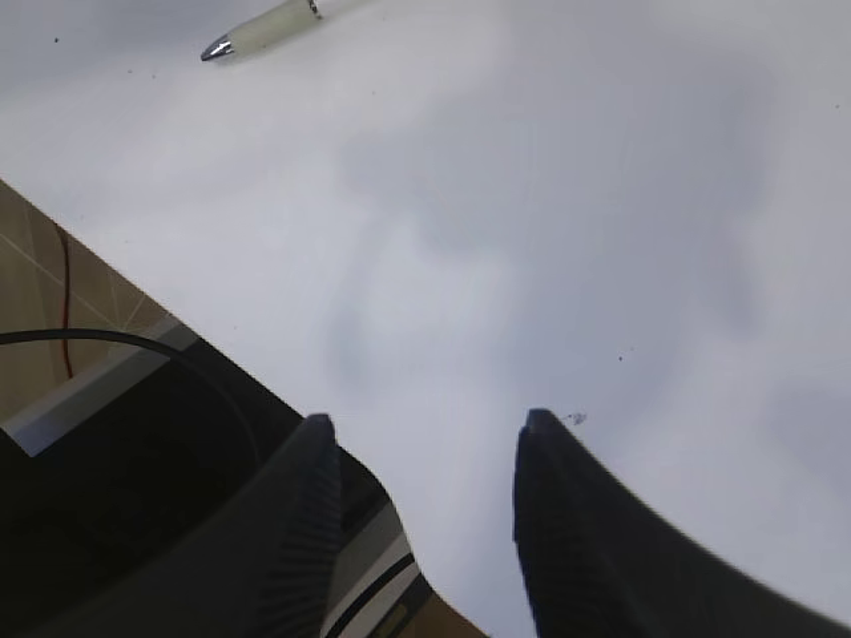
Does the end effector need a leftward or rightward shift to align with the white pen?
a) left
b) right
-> a
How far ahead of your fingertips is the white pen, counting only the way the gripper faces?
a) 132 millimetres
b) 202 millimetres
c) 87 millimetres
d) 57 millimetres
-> b
